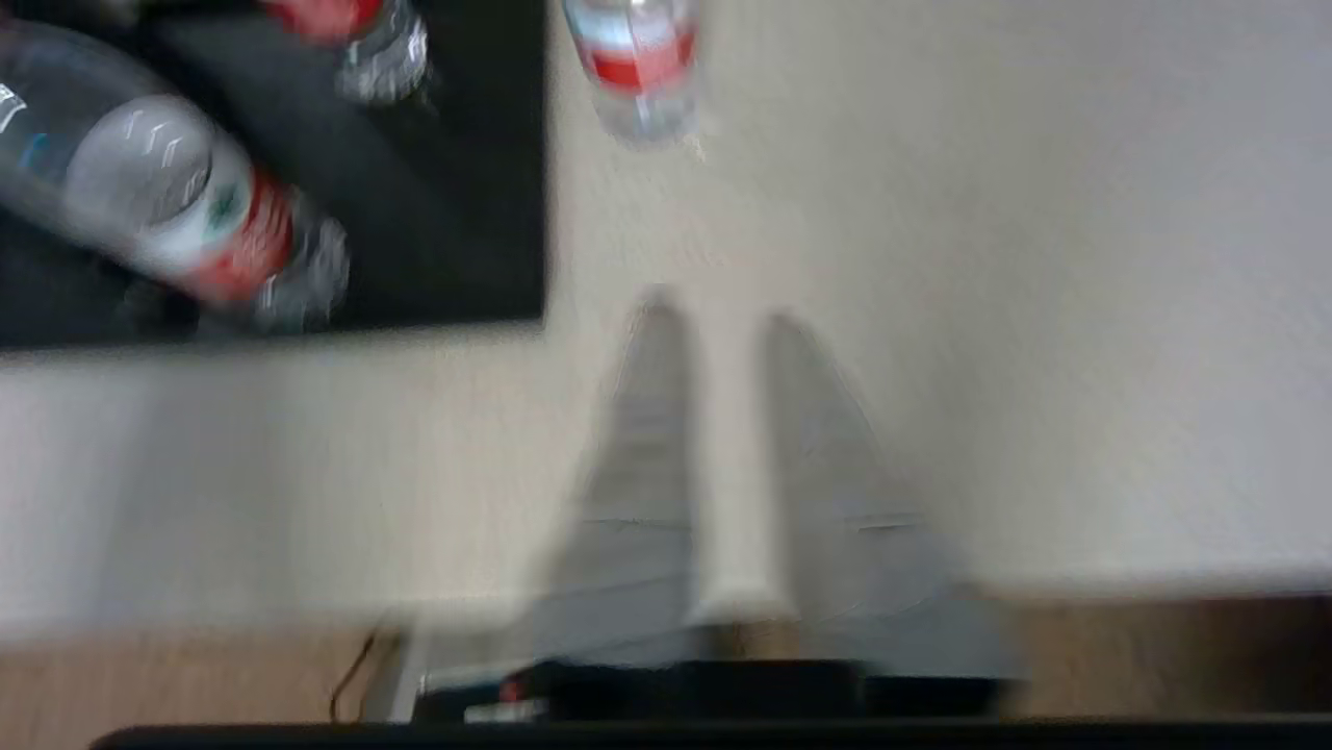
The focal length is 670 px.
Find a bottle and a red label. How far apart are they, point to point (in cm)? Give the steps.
Bottle: at (636, 34), depth: about 30.6 cm
Red label: at (252, 258), depth: about 32.6 cm
Offset in the image plane: about 21.4 cm
Depth offset = 32.6 - 30.6 = 2.0 cm
Total distance = sqrt(offset in the image plane^2 + depth offset^2) = sqrt(21.4^2 + 2.0^2) = 21.5 cm
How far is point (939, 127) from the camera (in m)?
0.379
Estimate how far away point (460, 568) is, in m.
0.358
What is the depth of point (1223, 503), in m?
0.335
